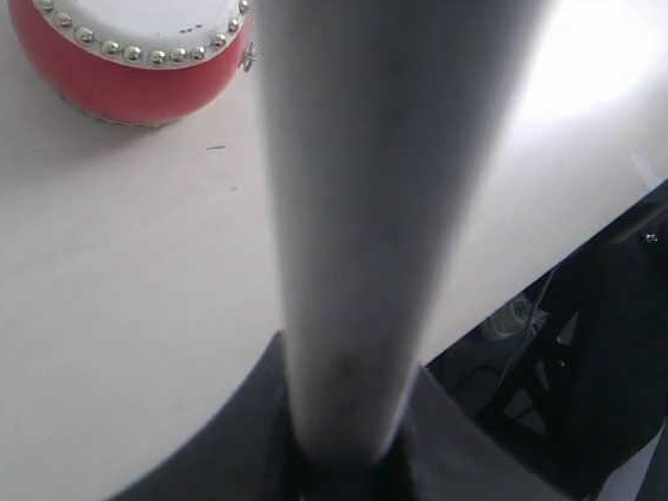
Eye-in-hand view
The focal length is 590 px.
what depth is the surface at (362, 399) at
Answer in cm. 7.5 cm
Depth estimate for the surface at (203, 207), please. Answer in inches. 16.1 in
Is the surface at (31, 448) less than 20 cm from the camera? no
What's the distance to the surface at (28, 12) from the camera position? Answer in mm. 308 mm
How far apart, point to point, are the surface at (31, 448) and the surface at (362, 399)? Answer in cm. 33.6 cm
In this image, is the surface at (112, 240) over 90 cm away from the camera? no
